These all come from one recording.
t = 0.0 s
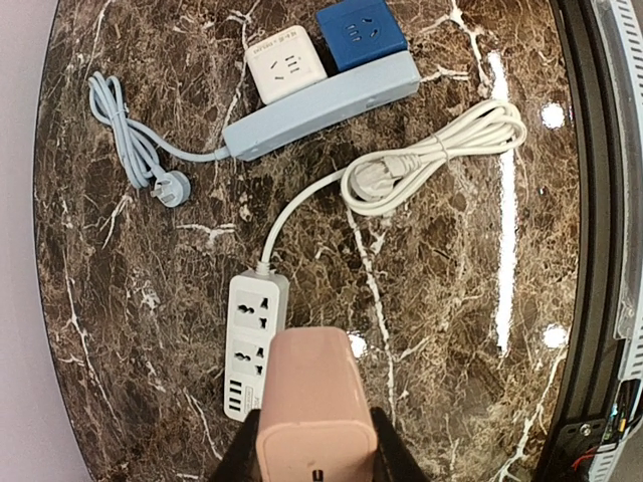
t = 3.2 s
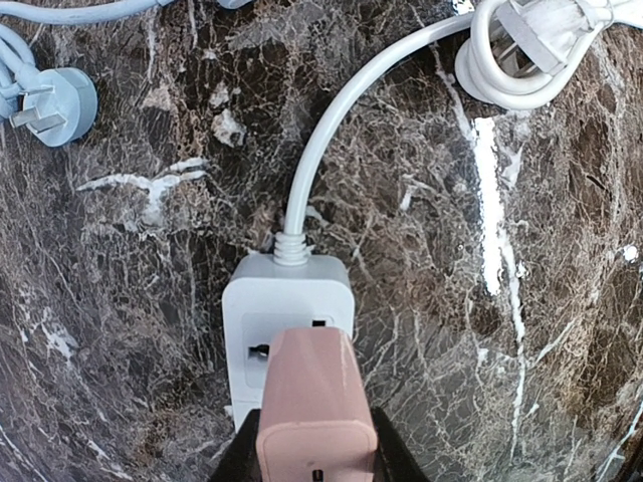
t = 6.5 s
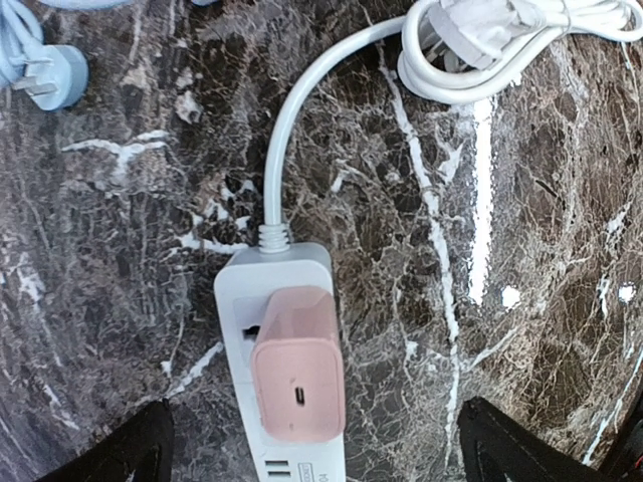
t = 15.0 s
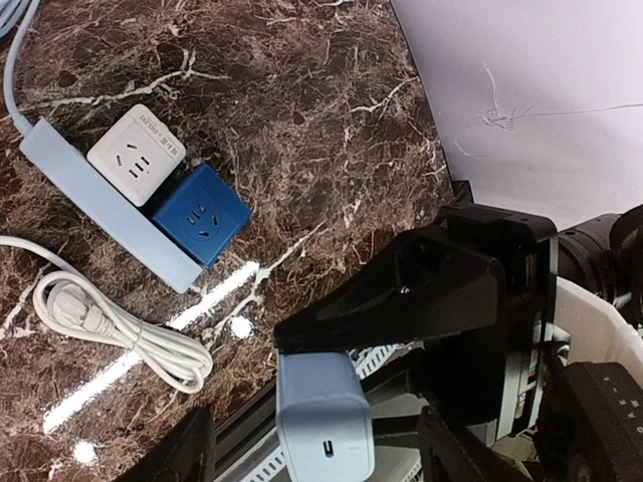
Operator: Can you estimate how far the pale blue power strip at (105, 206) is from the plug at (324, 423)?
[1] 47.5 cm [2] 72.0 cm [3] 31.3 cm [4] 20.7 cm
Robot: 4
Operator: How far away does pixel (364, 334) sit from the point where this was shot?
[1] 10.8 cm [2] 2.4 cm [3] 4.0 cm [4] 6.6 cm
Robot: 1
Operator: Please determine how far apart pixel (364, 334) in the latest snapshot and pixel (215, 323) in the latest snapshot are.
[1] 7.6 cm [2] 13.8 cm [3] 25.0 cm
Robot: 3
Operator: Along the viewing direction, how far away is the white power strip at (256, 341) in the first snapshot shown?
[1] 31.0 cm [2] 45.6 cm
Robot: 1
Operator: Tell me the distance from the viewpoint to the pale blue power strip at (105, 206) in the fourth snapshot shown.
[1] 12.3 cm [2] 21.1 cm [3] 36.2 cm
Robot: 2
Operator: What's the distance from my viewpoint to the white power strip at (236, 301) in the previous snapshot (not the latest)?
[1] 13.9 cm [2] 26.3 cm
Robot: 1
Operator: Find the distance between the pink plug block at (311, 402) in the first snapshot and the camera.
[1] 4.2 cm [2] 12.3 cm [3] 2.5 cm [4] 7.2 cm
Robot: 4
